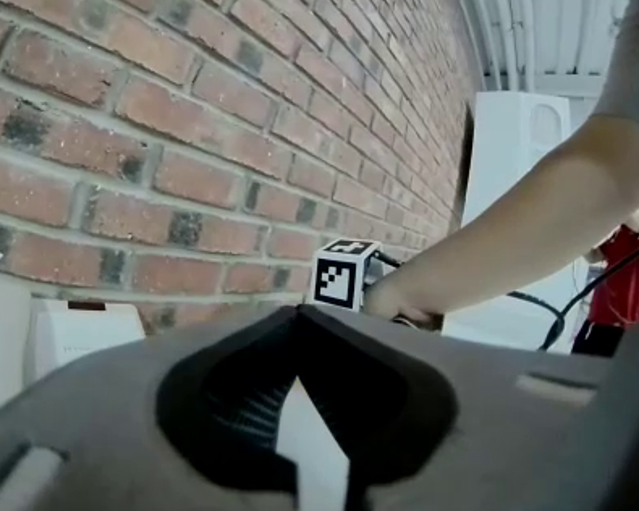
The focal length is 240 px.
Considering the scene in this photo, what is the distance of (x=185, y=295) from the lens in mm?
291

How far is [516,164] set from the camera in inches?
40.33

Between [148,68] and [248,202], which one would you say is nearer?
[148,68]

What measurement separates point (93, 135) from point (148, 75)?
3.28 inches

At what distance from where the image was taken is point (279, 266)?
0.40 metres

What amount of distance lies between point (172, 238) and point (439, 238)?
118.4 centimetres

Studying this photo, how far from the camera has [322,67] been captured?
0.33m

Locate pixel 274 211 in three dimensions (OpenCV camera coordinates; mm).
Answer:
(-67, -65, 355)

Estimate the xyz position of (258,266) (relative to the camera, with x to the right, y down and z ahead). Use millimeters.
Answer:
(-92, 18, 365)

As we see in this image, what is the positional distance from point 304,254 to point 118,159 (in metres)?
0.32

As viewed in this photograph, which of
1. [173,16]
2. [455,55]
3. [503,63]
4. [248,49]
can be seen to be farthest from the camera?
[503,63]

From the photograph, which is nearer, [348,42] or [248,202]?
[248,202]

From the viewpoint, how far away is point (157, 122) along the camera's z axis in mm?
195

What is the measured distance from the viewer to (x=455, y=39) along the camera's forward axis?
2.841 feet

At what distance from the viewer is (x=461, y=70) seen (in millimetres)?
1006

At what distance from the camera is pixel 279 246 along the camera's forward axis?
1.263ft

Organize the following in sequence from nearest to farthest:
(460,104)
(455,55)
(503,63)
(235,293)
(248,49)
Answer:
1. (248,49)
2. (235,293)
3. (455,55)
4. (460,104)
5. (503,63)

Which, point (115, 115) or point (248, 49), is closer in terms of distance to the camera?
point (115, 115)

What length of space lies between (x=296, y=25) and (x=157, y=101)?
0.25 m

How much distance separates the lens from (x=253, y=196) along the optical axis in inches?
12.52

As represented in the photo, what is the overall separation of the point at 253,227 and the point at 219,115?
15.8 centimetres

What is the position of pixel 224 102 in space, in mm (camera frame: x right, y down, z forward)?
(-115, -179, 238)

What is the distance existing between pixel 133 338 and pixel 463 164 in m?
1.62
